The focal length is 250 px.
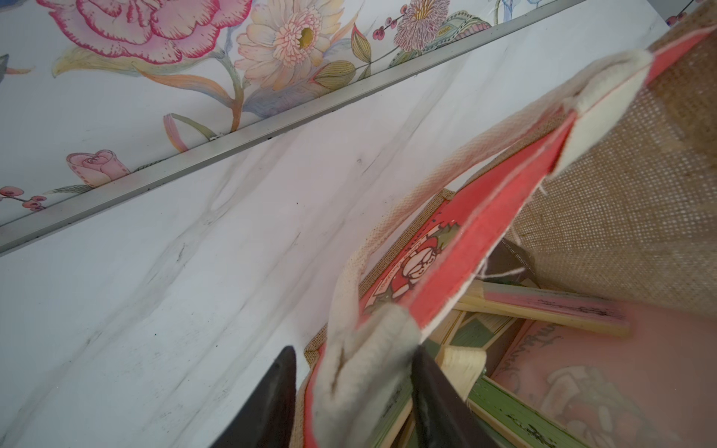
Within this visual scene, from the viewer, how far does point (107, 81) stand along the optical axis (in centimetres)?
22.7

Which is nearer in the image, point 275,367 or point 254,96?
point 275,367

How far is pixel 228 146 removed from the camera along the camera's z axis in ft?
1.094

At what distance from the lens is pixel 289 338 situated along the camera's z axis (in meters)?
0.278

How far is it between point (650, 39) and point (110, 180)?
33.35 inches

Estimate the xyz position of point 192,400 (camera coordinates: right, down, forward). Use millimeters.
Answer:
(-167, 175, 258)

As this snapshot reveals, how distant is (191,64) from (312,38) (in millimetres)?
132

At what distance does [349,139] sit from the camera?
1.102 feet

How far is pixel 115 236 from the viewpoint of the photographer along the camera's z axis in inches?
11.28

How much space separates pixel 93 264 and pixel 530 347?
18.81 inches

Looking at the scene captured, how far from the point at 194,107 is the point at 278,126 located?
0.098 meters

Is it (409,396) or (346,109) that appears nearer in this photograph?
(409,396)

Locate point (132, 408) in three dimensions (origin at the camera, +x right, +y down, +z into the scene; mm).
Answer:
(-224, 179, 252)

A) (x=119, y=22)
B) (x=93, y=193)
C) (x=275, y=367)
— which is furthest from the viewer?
(x=93, y=193)

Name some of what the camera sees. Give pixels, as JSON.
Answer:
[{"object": "handle", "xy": [403, 205]}]

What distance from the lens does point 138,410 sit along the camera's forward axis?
252 mm

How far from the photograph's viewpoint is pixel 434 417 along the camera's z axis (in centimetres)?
7.0

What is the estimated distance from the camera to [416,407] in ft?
0.292
